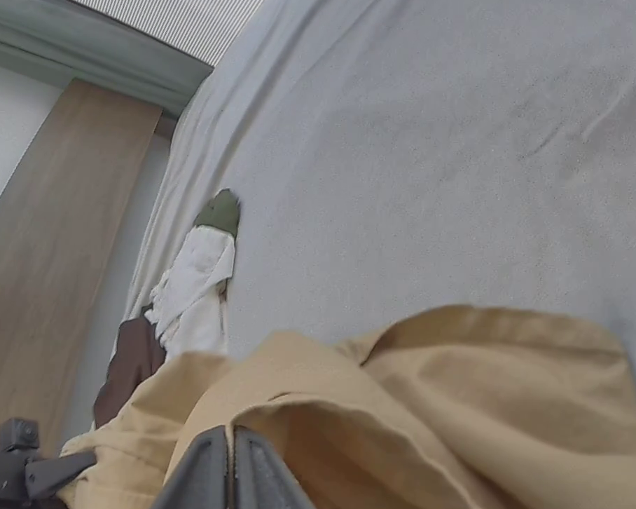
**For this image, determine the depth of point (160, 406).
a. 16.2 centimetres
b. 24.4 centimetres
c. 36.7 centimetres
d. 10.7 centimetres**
b

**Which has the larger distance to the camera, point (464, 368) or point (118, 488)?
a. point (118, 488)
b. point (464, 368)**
a

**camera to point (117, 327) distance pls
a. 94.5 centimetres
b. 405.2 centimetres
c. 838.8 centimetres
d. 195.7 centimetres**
a

